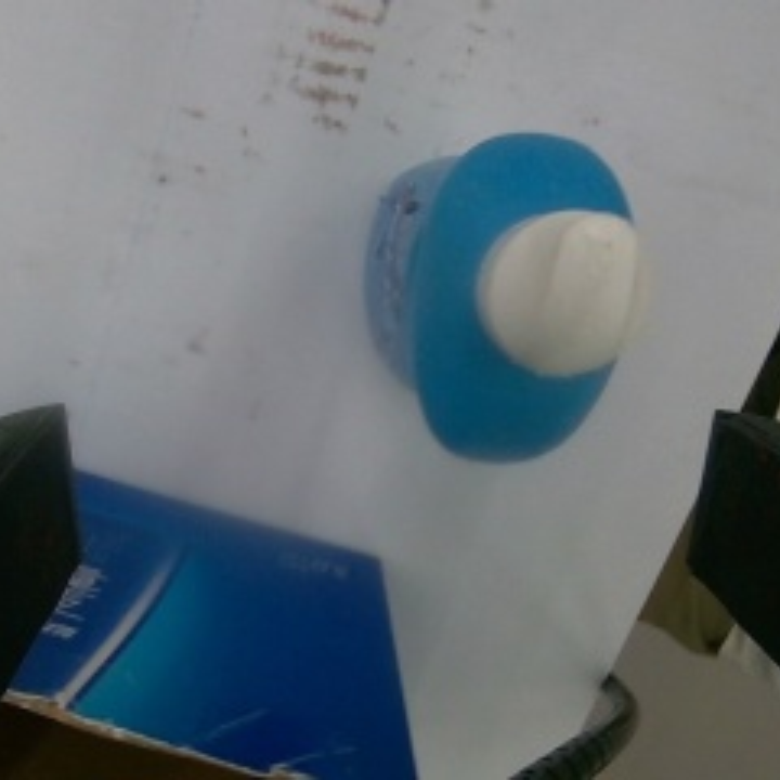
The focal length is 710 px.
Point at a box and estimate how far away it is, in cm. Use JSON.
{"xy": [160, 619], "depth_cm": 24.3}
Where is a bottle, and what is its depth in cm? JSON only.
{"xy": [502, 300], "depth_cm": 14.0}
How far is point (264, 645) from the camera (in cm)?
24.9
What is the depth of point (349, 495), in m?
0.345
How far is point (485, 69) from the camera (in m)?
0.306
